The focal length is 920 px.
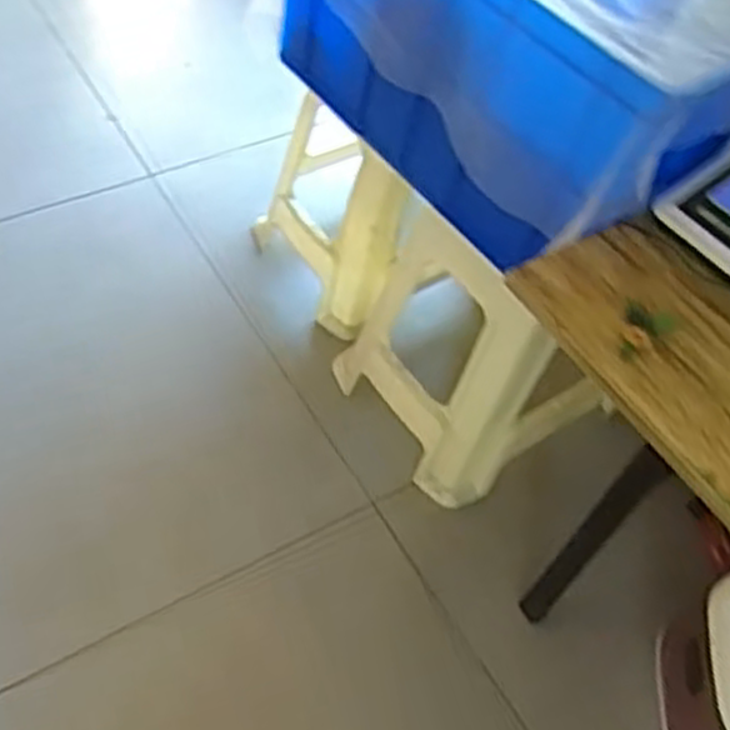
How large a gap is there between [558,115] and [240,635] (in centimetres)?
80.8

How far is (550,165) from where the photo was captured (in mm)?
986

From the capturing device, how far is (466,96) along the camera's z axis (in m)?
1.052

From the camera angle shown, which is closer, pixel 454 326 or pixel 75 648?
pixel 75 648

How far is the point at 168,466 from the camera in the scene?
4.665ft

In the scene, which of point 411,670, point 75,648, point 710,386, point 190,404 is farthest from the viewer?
point 190,404

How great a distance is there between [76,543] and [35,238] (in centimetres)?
58.7

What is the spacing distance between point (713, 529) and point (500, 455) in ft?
1.294

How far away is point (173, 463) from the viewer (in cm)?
142.7

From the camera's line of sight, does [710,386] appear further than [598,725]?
No

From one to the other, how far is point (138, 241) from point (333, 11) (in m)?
0.635

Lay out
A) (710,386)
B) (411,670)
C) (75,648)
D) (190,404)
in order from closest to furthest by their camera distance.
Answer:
(710,386)
(75,648)
(411,670)
(190,404)

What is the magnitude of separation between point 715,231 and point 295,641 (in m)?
0.773

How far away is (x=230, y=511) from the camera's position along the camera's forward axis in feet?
4.518

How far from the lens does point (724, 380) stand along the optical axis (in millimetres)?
890

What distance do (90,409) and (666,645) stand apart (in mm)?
912

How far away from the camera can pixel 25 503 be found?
1360 mm

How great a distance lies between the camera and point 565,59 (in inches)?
35.71

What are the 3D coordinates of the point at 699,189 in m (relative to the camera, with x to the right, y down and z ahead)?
(0.335, -0.182, 0.972)

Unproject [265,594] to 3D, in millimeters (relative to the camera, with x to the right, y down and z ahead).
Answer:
(-146, 322, 1322)

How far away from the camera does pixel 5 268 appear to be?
5.141ft

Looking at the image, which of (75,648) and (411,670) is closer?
(75,648)

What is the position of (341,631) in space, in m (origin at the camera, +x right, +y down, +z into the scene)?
(-0.040, 0.374, 1.340)
